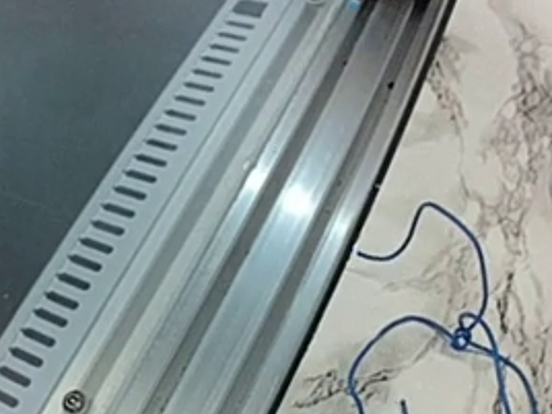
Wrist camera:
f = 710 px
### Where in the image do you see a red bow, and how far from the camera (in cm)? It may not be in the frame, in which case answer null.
null

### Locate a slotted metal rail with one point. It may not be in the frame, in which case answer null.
(204, 324)

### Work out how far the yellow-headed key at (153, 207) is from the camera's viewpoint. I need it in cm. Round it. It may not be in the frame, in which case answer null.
null

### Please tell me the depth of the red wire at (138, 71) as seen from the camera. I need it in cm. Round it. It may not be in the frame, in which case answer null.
null

